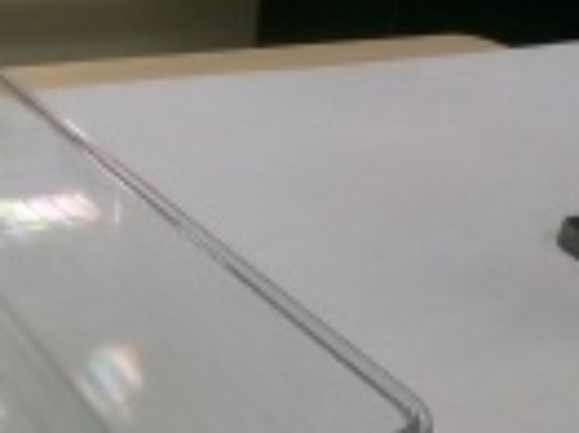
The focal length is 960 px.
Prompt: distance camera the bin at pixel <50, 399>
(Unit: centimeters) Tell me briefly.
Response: Relative to the camera, the bin at pixel <50, 399> sits at a depth of 26.5 centimeters.

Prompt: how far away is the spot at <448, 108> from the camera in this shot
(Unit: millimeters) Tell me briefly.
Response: The depth of the spot at <448, 108> is 584 millimeters.

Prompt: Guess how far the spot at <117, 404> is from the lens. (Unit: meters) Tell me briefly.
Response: In camera coordinates, the spot at <117, 404> has a depth of 0.259 meters.

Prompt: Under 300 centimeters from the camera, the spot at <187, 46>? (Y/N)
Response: Y

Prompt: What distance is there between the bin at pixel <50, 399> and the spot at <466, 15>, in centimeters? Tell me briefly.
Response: The distance separating the bin at pixel <50, 399> and the spot at <466, 15> is roughly 153.4 centimeters.

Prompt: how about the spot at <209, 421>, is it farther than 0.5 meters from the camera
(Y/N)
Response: N

